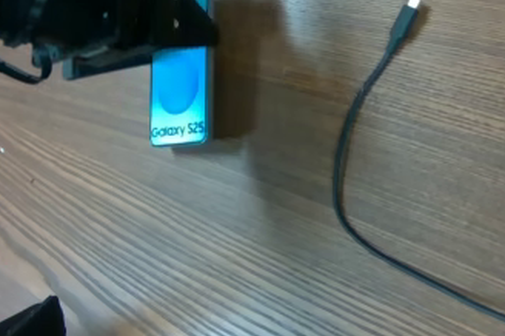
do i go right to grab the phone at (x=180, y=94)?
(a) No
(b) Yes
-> a
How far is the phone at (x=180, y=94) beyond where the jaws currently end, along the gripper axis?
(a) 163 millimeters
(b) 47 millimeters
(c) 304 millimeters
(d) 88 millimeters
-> c
